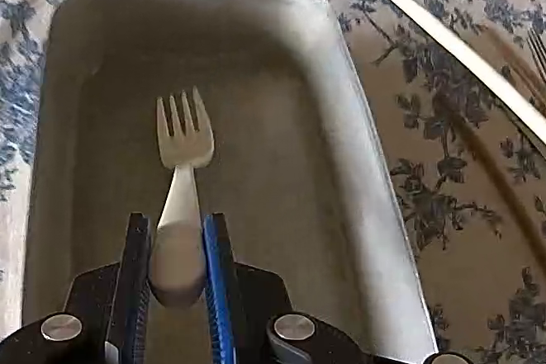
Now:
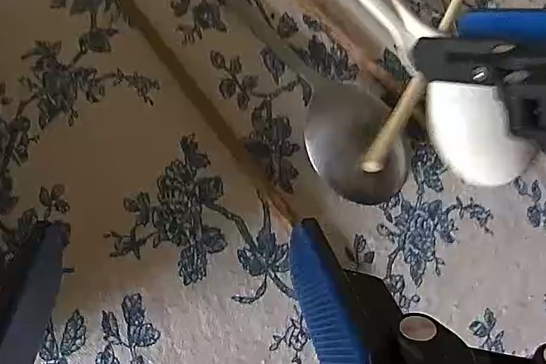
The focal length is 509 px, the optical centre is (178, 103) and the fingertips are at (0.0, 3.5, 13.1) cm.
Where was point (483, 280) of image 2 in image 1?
out of view
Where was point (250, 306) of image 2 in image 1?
out of view
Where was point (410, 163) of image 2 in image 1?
out of view
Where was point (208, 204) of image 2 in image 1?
[540, 325]
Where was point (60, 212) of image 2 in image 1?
[441, 329]
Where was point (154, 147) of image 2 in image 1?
[505, 276]
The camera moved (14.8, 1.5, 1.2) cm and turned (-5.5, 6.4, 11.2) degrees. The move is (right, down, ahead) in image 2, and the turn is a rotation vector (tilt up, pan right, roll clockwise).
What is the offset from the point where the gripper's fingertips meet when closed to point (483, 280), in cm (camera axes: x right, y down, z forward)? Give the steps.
Match in image 1: out of view, so can't triangulate
Depth by eye ≈ 16.3 cm
Right of the camera ≈ 11.9 cm
Down from the camera ≈ 6.8 cm
From the fingertips = (right, down, depth) - fingertips = (11.9, 6.8, 16.3) - (0.0, 3.5, 13.1) = (11.9, 3.3, 3.2) cm
Between the fingers? no
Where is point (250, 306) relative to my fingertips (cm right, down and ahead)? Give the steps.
Match in image 1: out of view, so can't triangulate
Depth by eye ≈ 16.4 cm
Right of the camera ≈ 2.5 cm
Down from the camera ≈ 7.0 cm
From the fingertips = (right, down, depth) - fingertips = (2.5, 7.0, 16.4) - (0.0, 3.5, 13.1) = (2.5, 3.5, 3.3) cm
Between the fingers? no
